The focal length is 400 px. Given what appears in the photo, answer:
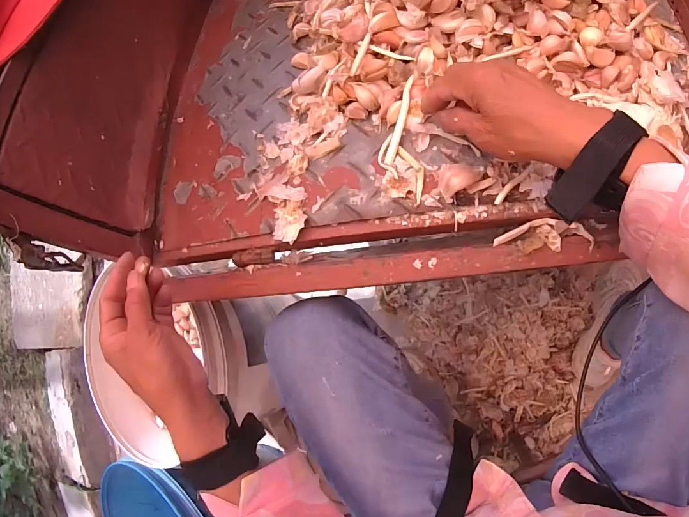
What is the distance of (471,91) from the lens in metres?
0.232

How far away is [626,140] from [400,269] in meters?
0.201

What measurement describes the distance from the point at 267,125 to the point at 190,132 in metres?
0.110

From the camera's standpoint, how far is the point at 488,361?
1.995 feet

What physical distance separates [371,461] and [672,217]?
1.017 feet

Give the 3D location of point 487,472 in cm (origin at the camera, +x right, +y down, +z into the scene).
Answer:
(14.1, 23.5, 36.1)

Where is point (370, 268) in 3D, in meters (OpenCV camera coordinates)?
(0.022, 0.009, 0.329)

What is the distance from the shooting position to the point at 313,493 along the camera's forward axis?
0.948 feet

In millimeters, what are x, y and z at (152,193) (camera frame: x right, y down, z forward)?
(-218, -68, 398)

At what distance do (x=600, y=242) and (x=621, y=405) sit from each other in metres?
0.150

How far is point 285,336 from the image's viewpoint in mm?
352

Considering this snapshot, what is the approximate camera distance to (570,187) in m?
0.190

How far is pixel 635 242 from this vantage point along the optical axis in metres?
0.202

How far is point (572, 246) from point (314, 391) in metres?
0.255

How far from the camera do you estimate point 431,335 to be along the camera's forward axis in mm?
695

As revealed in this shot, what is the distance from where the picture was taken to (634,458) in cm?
24.2

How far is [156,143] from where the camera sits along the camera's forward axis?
1.331ft

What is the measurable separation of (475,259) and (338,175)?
0.463 feet
